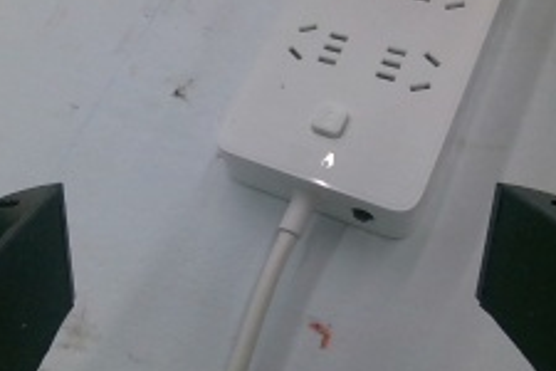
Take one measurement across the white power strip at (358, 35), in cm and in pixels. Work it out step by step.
True size ≈ 8.1 cm
Edge pixels: (290, 8), (467, 78)
Size in the image = √((467 − 290)² + (78 − 8)²) = 190 px
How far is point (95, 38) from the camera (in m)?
0.297
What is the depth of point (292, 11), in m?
0.237
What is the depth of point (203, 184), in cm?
24.8
